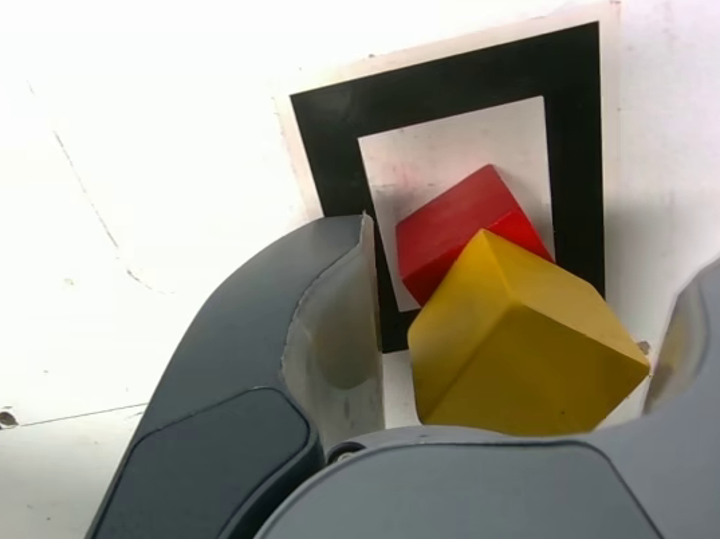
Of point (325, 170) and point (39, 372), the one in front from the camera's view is point (325, 170).
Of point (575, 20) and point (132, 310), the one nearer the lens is point (575, 20).
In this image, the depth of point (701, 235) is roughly one hundred ninety millimetres.
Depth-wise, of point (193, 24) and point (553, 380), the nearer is point (553, 380).
